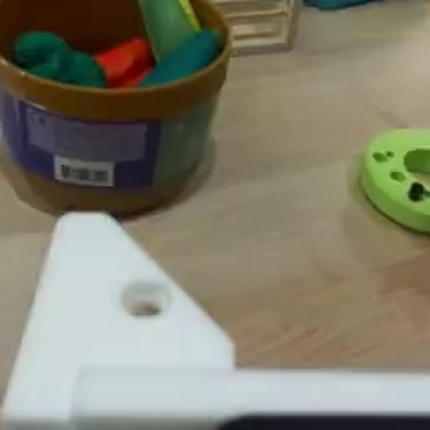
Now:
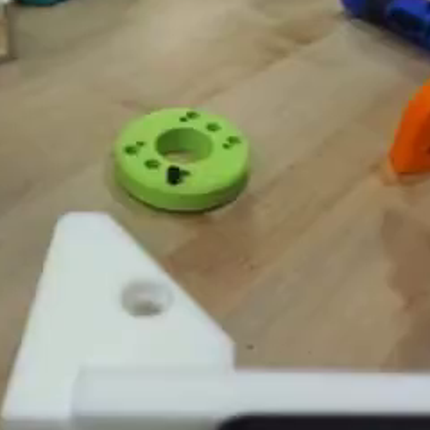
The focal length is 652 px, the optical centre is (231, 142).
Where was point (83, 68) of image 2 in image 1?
[347, 73]
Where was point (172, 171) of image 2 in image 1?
[416, 187]
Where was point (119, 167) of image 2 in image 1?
[365, 170]
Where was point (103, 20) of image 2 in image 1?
[375, 33]
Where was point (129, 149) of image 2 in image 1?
[378, 156]
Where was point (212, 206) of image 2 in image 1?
out of view
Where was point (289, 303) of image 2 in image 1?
out of view
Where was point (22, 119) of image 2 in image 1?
[284, 103]
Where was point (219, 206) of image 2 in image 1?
out of view
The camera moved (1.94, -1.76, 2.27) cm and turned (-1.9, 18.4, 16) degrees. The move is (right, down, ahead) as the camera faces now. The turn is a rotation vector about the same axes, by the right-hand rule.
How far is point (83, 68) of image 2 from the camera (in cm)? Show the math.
Same point in image 1: (347, 73)
Lens distortion: small
Without the rotation = (347, 73) rotated by (1.9, -18.4, -16) degrees = (112, 51)
Shift in x = 112 - 83 = 29 px
Pixels from centre = 112 - 231 = -119 px
Depth = (focal length · move right - pixels from centre · move ahead) / shift = (652 · 1.94 - (-119) · 2.27) / 29 = (1264.88 - (-270.13)) / 29 = 1535.01 / 29 = 52.9 cm
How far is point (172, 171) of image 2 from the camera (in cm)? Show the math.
Same point in image 1: (416, 187)
Lens distortion: small
Without the rotation = (416, 187) rotated by (1.9, -18.4, -16) degrees = (206, 142)
Shift in x = 206 - 172 = 34 px
Pixels from centre = 206 - 231 = -25 px
Depth = (focal length · move right - pixels from centre · move ahead) / shift = (652 · 1.94 - (-25) · 2.27) / 34 = (1264.88 - (-56.75)) / 34 = 1321.63 / 34 = 38.9 cm
